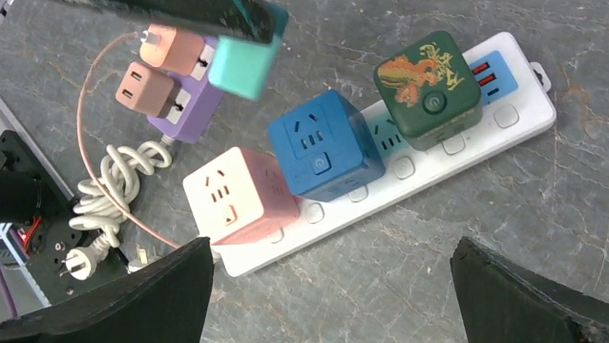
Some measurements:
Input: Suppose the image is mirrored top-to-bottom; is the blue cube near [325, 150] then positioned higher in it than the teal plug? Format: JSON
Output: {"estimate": "yes"}
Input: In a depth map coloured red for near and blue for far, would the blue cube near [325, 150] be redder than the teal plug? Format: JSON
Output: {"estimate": "no"}
